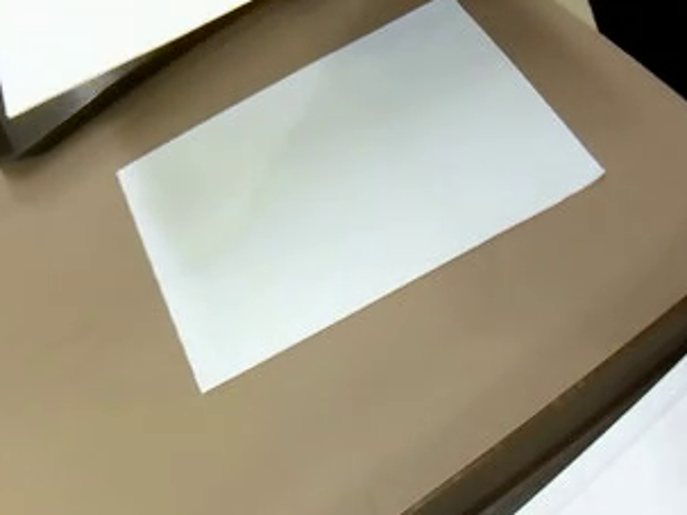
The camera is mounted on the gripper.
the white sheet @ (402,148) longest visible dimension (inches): 11
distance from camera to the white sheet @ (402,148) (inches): 22
